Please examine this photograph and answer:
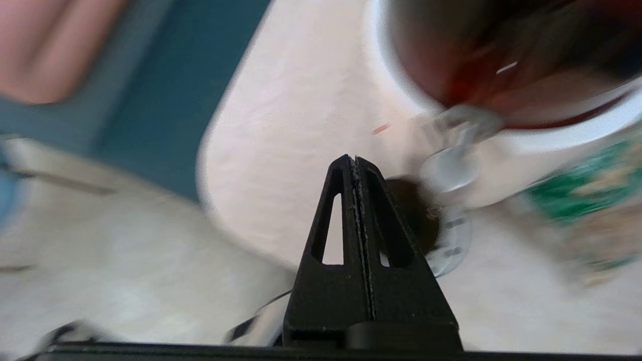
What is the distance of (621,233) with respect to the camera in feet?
1.09

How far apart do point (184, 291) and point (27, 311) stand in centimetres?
80.9

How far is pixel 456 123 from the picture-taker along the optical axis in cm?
20.3

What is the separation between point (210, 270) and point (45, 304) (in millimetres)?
829

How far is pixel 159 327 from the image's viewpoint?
126.8 centimetres

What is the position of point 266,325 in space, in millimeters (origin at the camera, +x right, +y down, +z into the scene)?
(-163, 423, 949)

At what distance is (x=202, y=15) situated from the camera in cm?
102.3

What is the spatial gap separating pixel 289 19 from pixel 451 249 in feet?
1.52

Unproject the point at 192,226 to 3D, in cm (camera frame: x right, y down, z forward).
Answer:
(-53.8, 18.7, 134.2)

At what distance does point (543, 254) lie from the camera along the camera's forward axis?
0.39m

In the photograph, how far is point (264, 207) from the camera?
0.49 metres

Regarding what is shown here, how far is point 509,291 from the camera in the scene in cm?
39.1

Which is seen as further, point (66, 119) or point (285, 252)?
point (66, 119)

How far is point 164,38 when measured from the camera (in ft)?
3.41

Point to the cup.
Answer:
(413, 215)

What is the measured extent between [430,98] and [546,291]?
31.4cm

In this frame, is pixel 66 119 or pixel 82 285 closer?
pixel 66 119
